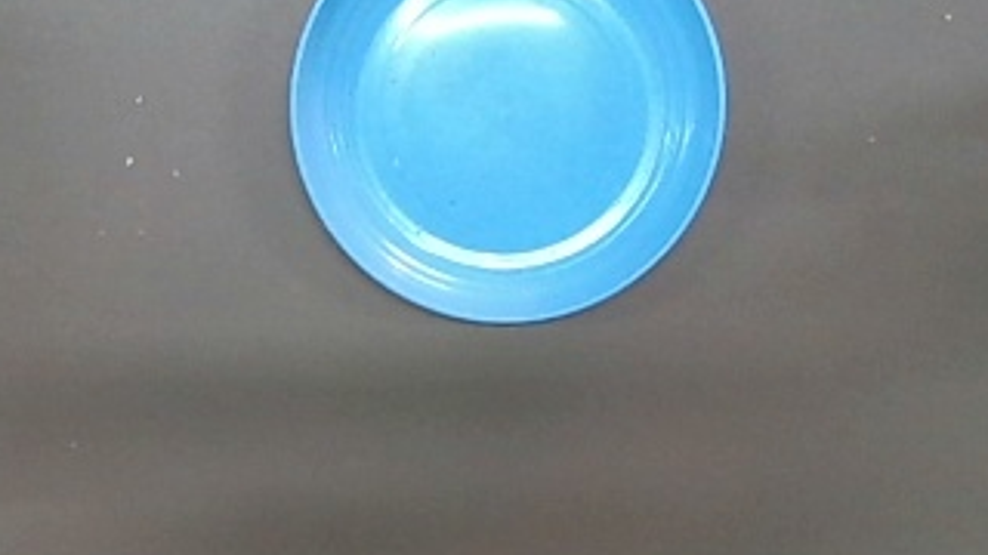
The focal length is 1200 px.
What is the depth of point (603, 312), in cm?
58.8
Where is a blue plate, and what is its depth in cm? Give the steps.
Location: (504, 84)
Endpoints: (291, 104), (724, 104)
Size in the image = 724 − 291 = 433 px
Physical size ≈ 20.0 cm
Distance = focal length × physical size ÷ size in the image = 1200 × 20.0 ÷ 433 = 55.4 cm
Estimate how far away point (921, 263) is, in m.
0.585
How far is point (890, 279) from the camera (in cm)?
58.6
